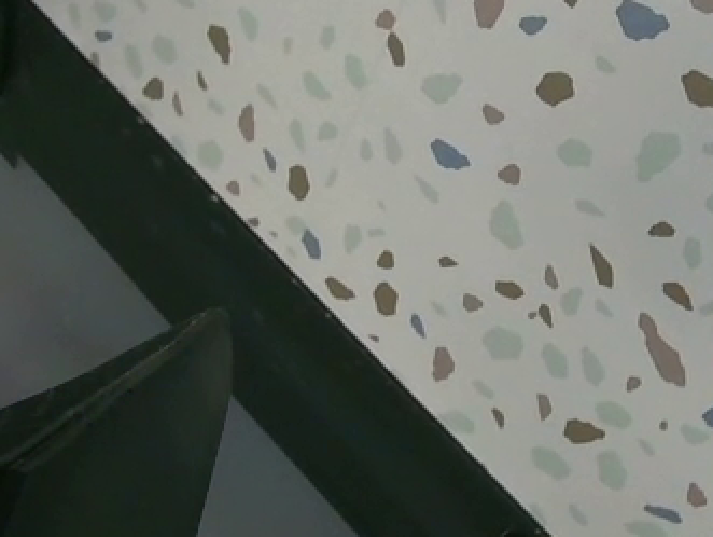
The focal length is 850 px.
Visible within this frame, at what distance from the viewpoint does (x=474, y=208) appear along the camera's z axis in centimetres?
34.6

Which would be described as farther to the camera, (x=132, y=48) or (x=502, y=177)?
(x=132, y=48)

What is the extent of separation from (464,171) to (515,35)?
0.063 m

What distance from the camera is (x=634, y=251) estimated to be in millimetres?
301

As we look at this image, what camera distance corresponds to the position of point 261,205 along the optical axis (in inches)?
17.47

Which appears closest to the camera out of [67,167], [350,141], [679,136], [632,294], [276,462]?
[679,136]

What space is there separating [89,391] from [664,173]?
8.86 inches

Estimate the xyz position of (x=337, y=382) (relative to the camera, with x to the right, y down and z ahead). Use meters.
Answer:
(-0.009, 0.059, 0.452)

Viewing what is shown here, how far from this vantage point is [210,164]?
46.0 centimetres

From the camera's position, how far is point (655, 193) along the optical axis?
0.286 meters

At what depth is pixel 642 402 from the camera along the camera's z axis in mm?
325

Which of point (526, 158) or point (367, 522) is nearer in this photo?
point (526, 158)

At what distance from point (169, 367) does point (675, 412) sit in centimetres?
24.6

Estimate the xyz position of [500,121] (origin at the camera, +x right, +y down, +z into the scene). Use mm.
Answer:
(56, -56, 321)

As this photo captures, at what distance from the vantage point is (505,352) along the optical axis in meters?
0.366

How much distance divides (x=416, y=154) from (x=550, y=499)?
16.7 cm

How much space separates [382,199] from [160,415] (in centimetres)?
26.8

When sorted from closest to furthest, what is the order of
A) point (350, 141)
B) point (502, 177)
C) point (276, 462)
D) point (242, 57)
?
point (502, 177) → point (350, 141) → point (242, 57) → point (276, 462)

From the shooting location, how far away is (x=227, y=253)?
1.562 ft

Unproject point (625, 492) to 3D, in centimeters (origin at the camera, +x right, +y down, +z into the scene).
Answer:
(11.3, 9.5, 34.9)

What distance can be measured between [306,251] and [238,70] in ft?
0.308

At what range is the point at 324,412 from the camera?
0.467 meters

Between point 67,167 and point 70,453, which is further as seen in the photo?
point 67,167
